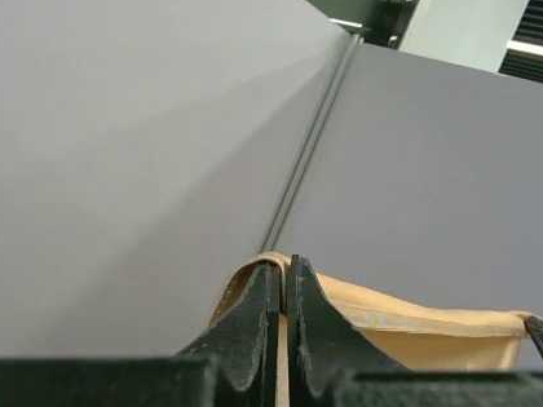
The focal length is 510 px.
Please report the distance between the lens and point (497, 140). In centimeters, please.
93.0cm
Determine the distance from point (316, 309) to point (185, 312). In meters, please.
1.025m
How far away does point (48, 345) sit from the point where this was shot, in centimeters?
88.3cm
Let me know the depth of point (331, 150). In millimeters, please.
1132mm
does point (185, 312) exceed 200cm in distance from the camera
no
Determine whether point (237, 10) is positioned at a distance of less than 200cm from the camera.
yes
